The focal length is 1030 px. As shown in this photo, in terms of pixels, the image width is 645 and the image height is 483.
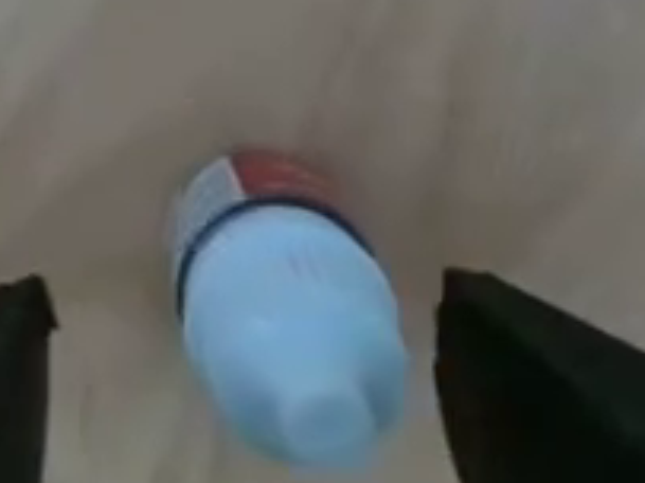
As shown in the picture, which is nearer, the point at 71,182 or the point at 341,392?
the point at 341,392

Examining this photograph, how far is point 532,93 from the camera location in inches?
4.62

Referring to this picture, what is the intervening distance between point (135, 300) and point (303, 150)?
0.083ft

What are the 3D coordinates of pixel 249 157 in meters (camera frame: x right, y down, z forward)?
(-0.008, -0.009, 0.112)

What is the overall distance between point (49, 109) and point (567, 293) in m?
0.062

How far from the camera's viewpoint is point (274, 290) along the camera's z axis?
8.6cm

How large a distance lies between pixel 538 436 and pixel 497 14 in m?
0.047

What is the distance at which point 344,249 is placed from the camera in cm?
9.2

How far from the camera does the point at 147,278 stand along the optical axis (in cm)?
11.6

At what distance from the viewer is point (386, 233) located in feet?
0.391

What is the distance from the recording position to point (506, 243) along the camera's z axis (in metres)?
0.122

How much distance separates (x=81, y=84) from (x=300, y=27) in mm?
24

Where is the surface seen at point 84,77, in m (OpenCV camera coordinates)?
(-0.026, -0.018, 0.108)

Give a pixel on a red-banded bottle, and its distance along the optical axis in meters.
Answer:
(287,306), 0.085 meters

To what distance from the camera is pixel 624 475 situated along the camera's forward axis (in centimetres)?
7.8

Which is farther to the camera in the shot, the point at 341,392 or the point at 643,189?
the point at 643,189

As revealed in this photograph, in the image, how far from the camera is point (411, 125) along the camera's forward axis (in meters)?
0.116
